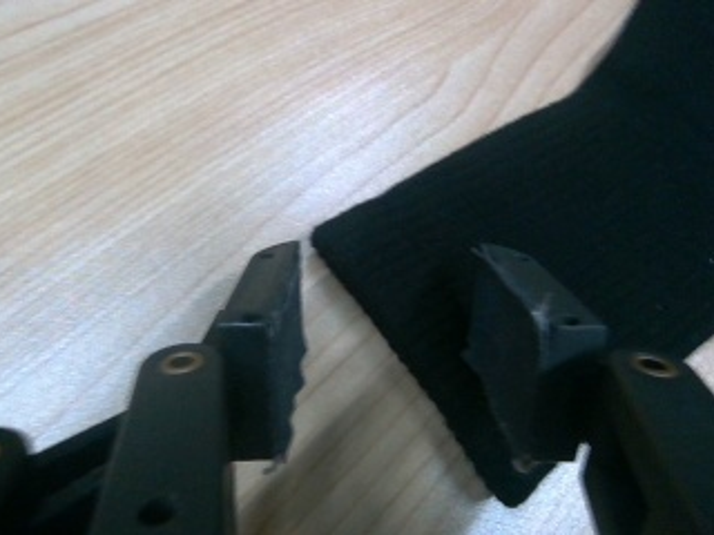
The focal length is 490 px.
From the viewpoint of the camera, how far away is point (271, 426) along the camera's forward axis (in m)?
0.072

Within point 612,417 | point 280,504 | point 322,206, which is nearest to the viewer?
point 612,417

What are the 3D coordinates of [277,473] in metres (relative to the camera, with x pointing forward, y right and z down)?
(0.098, -0.016, 0.042)

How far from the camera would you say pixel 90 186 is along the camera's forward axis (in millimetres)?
116

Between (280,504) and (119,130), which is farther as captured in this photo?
(119,130)

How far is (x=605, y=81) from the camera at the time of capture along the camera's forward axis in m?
0.152

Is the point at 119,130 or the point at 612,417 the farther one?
the point at 119,130

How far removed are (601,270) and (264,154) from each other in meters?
0.092

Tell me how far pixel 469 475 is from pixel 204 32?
13.7 cm

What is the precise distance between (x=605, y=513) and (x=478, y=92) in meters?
0.115

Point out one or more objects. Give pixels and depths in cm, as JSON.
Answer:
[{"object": "sock", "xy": [630, 190], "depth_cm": 13.7}]

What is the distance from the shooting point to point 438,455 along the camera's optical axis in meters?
0.104

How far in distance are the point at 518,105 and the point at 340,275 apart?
0.255ft

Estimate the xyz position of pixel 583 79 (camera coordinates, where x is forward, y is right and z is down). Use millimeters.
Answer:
(152, 71, -59)

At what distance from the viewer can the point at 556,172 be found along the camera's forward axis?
13.6 cm

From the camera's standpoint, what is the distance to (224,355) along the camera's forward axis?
0.230 feet

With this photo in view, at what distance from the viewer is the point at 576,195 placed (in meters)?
0.134

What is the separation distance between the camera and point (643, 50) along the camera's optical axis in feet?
0.525
